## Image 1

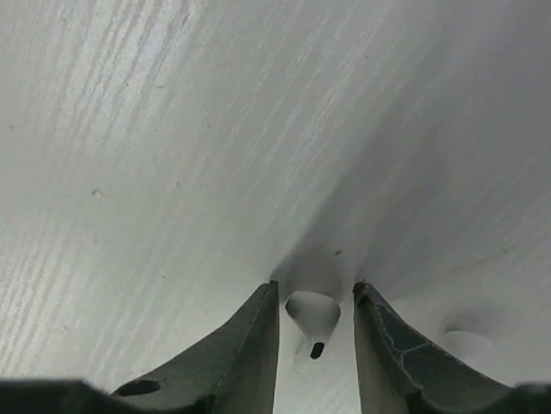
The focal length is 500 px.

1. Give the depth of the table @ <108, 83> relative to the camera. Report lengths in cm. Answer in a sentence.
From where the picture was taken, the table @ <108, 83> is about 13.0 centimeters away.
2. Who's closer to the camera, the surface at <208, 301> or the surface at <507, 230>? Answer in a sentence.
Out of the surface at <208, 301> and the surface at <507, 230>, closest to the camera is the surface at <507, 230>.
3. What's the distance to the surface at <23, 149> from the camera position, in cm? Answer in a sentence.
From the viewpoint of this photo, the surface at <23, 149> is 14.0 centimeters away.
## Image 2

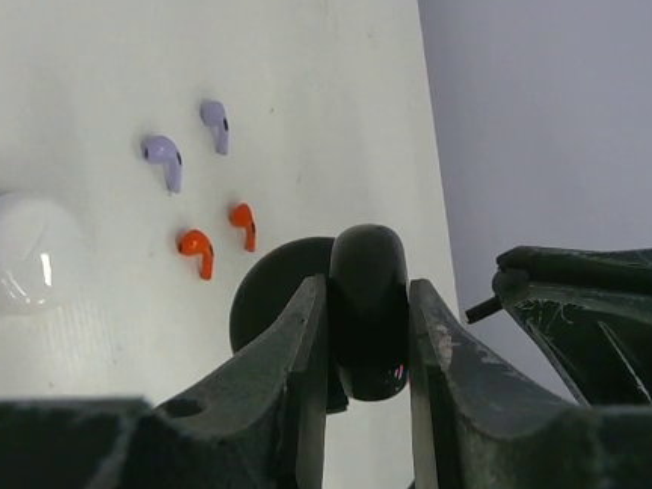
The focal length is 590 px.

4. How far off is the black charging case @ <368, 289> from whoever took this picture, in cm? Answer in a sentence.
The black charging case @ <368, 289> appears at a camera distance of 14.2 centimeters.
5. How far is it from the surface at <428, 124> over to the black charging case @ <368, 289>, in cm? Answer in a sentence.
Measured point to point, the surface at <428, 124> and the black charging case @ <368, 289> are 64.3 centimeters apart.
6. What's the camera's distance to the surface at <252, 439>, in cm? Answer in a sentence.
From the viewpoint of this photo, the surface at <252, 439> is 5.9 centimeters away.
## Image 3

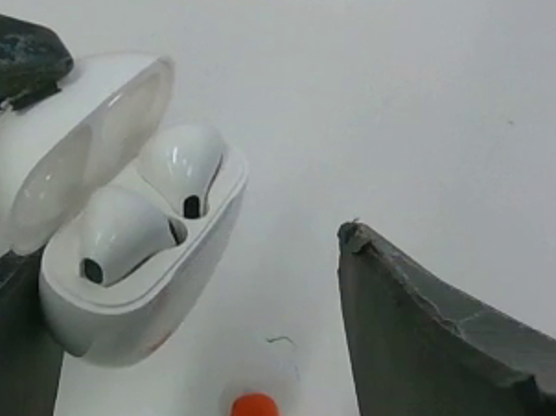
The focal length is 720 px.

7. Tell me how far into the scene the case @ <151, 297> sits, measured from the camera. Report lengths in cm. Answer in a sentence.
In camera coordinates, the case @ <151, 297> has a depth of 11.2 centimeters.
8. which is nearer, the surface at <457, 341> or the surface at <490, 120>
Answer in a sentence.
Looking at the surface at <457, 341> and the surface at <490, 120>, the camera sits closer to the surface at <457, 341>.
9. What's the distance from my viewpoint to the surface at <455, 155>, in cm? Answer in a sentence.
The surface at <455, 155> appears at a camera distance of 32.4 centimeters.
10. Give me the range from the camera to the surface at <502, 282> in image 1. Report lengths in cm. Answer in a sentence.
Judging by eye, the surface at <502, 282> in image 1 is 14.0 centimeters from the camera.
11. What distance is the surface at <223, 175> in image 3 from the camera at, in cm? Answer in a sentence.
The photo places the surface at <223, 175> in image 3 at a depth of 13.0 centimeters.
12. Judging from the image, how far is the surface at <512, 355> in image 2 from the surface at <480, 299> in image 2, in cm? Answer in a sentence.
The estimated distance from the surface at <480, 299> in image 2 to the surface at <512, 355> in image 2 is 8.9 centimeters.
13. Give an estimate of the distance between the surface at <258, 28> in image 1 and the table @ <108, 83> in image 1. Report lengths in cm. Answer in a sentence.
The distance of the surface at <258, 28> in image 1 from the table @ <108, 83> in image 1 is about 4.0 centimeters.
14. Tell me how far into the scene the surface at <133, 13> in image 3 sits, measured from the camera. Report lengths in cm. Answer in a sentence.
The surface at <133, 13> in image 3 sits 31.7 centimeters from the camera.
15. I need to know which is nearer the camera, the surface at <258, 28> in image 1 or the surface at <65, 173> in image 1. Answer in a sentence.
Of the two, the surface at <258, 28> in image 1 and the surface at <65, 173> in image 1, the one nearest the camera is the surface at <258, 28> in image 1.
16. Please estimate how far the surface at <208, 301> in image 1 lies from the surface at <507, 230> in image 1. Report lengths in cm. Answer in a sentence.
The vector from the surface at <208, 301> in image 1 to the surface at <507, 230> in image 1 has a length of 9.1 centimeters.
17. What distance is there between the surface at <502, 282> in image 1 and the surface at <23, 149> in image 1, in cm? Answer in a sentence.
The vector from the surface at <502, 282> in image 1 to the surface at <23, 149> in image 1 has a length of 14.0 centimeters.
